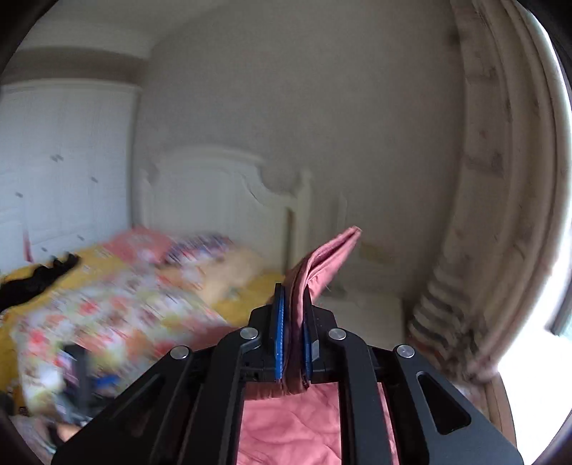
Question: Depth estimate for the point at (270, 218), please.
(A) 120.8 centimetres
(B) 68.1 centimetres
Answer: (A)

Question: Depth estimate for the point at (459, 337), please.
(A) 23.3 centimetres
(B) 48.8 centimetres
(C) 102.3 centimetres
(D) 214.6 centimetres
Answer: (B)

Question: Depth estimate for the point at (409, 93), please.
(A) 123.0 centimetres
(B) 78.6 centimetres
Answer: (B)

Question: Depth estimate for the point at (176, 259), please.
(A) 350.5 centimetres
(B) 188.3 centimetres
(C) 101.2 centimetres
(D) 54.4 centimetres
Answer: (C)

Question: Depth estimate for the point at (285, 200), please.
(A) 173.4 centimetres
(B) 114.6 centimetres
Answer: (B)

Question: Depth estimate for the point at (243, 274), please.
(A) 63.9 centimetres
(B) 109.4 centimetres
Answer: (B)

